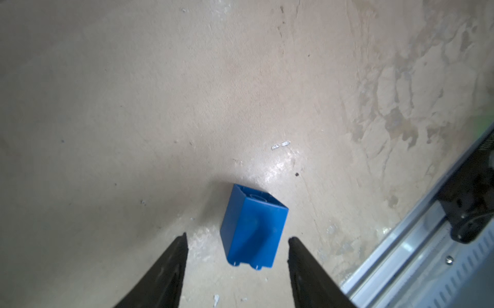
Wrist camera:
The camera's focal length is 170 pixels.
1. how much left or right till im lined up with the lone loose blue brick located at x=254, y=227
Measure in inches.
right: 0.4
2. distance from camera to the lone loose blue brick located at x=254, y=227? Measure in inches. Number only.
4.3
